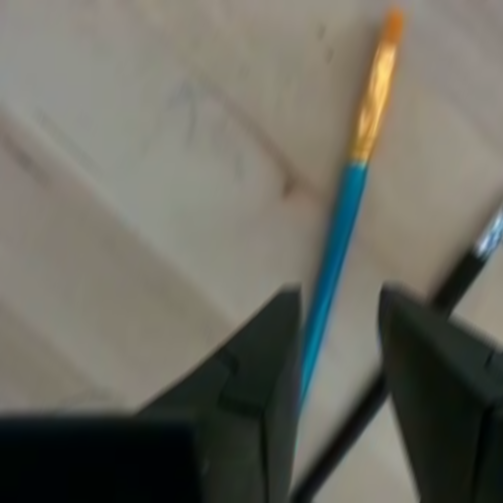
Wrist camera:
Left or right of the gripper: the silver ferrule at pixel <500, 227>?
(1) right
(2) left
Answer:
1
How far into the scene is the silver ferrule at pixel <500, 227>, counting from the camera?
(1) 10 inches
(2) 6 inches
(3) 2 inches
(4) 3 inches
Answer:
2
